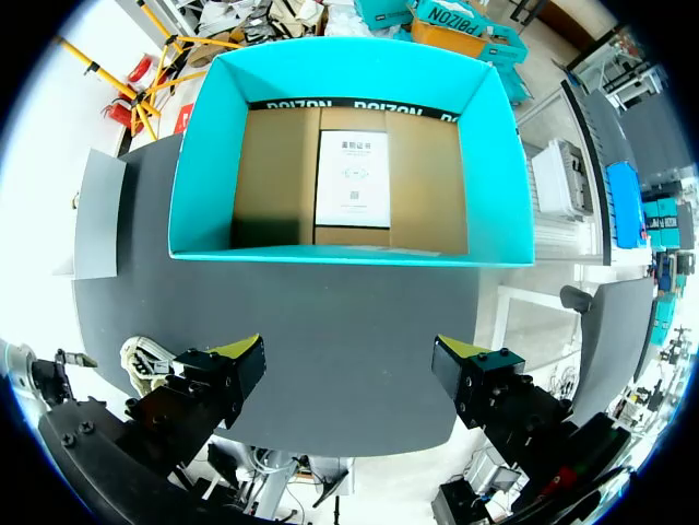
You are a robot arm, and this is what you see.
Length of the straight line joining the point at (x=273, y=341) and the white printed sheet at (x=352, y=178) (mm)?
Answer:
Roughly 292 mm
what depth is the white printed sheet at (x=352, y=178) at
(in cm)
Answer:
Roughly 34.9 cm
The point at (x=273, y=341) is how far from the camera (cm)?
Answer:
Roughly 34.8 cm
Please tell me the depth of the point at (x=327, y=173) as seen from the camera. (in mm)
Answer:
Roughly 348 mm
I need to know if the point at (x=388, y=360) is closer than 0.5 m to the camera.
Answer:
Yes
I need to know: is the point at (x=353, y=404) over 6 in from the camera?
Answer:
Yes
